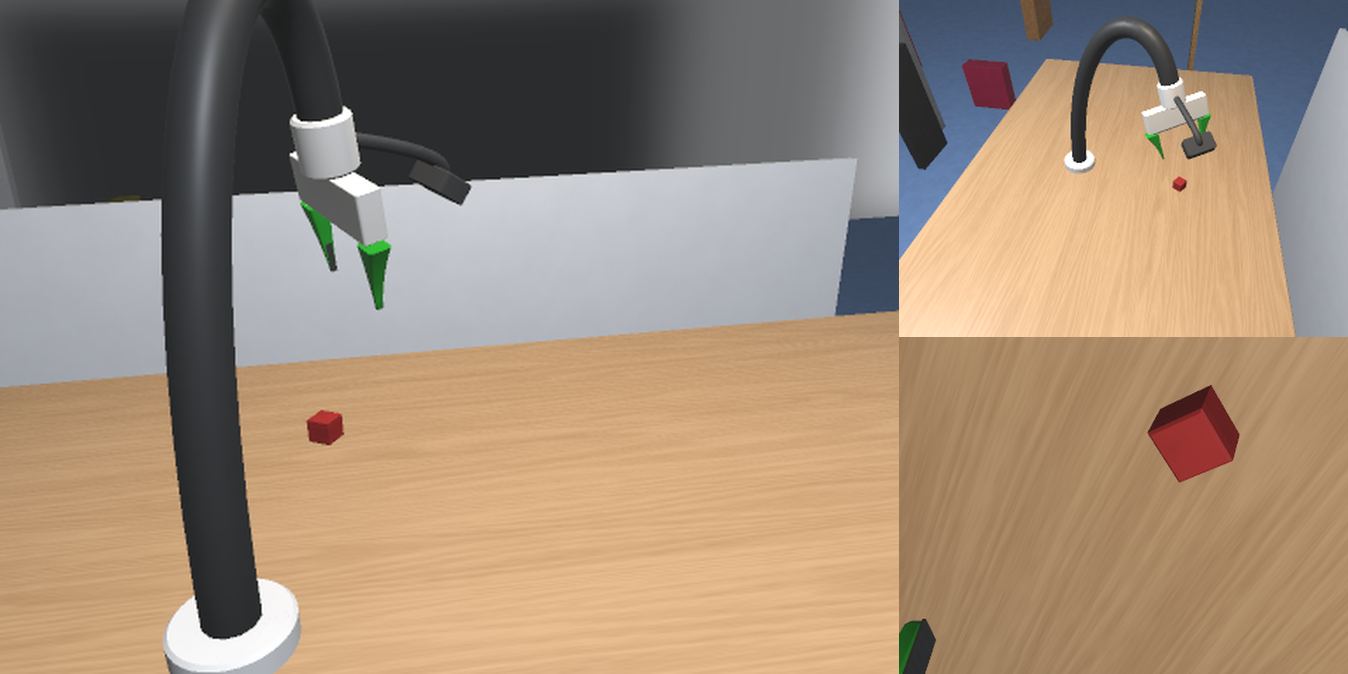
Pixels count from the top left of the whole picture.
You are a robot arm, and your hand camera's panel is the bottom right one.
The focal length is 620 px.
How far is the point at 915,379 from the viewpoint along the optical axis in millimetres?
316

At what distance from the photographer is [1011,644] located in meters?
0.41

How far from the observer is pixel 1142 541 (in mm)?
334

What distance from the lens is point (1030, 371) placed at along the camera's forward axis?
29.5 cm

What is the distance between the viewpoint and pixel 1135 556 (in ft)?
1.12

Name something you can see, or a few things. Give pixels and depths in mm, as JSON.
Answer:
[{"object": "cube", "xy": [1195, 435], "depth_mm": 258}]

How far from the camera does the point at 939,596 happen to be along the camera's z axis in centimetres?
40.2

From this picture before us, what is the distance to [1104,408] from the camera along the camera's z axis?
0.29 metres
